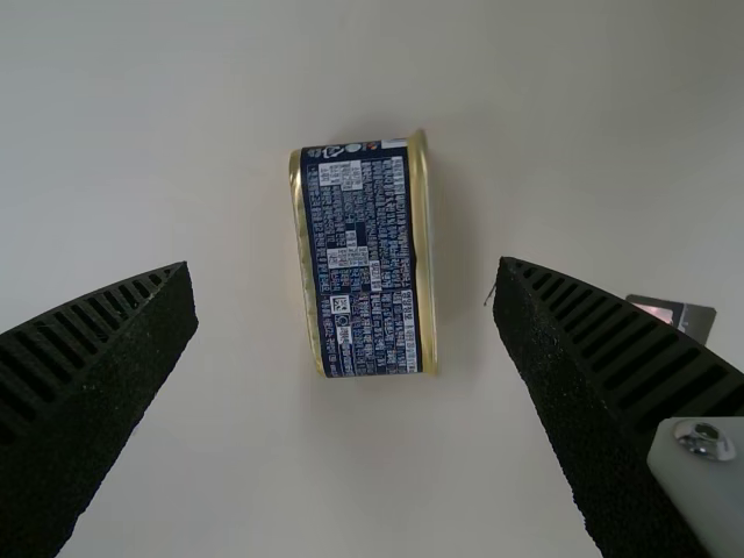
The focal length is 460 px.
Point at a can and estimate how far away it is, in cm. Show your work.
Pixel: (360, 194)
Edges: (356, 143), (370, 374)
Apparent span = sqrt((370 - 356)**2 + (374 - 143)**2) = 231 px
Real span ~ 8.9 cm
Depth = focal length * real span / apparent span = 460 * 8.9 / 231 = 17.7 cm
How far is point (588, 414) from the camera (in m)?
0.079
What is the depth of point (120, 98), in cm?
20.2
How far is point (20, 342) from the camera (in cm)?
8.2
